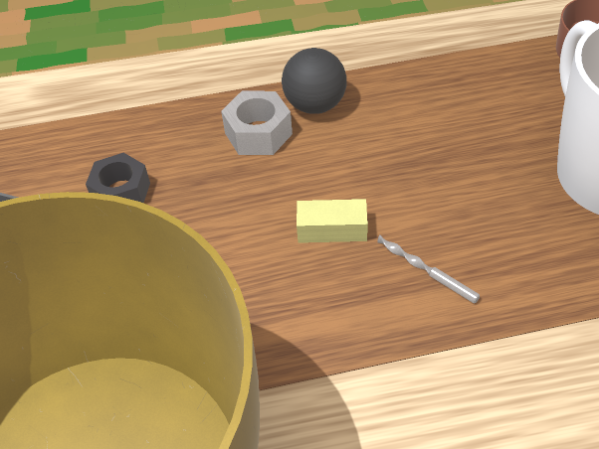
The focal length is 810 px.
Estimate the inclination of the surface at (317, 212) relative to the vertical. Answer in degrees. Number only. 90
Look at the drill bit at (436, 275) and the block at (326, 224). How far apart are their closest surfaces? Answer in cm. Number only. 0.6
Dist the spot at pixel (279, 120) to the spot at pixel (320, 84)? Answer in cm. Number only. 3.5
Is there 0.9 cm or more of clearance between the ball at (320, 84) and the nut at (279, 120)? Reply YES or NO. NO.
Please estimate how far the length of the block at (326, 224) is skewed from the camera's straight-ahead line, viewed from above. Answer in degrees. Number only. 86
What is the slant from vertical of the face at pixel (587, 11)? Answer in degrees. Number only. 3
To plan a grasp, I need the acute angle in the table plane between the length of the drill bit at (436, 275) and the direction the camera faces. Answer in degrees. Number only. 45
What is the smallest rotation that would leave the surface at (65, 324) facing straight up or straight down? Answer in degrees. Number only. 78
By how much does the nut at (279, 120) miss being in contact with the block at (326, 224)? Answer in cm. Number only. 5.5
